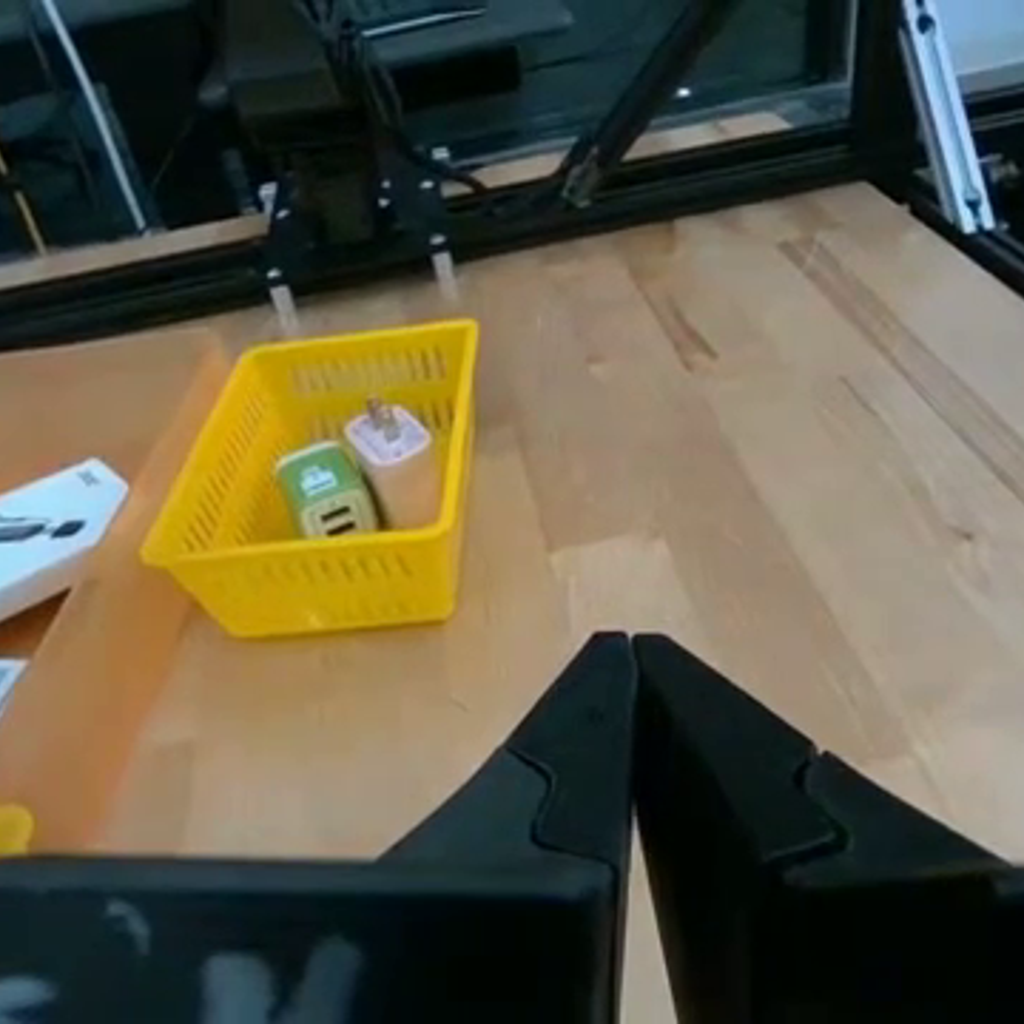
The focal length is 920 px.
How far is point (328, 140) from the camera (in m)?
0.548
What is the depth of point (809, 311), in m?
0.500
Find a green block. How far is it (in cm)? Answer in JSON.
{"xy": [325, 490], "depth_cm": 37.6}
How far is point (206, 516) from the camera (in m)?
0.362
